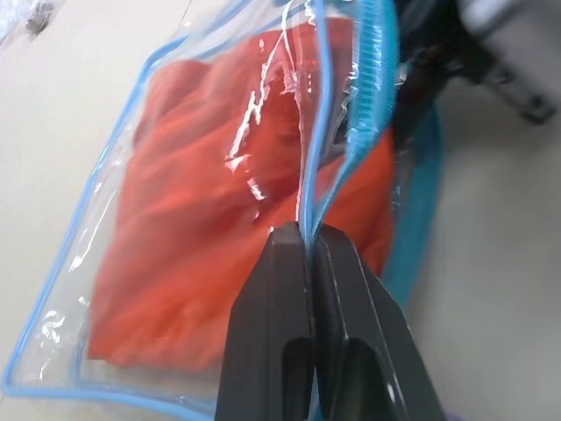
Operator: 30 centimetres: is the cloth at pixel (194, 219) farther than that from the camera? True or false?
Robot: false
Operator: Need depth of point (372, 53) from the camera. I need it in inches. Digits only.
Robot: 3.7
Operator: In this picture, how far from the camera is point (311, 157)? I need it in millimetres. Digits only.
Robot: 92
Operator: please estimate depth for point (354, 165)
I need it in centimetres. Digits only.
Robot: 9.0
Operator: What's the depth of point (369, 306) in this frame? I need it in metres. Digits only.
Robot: 0.063
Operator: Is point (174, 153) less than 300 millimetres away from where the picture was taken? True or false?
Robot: true
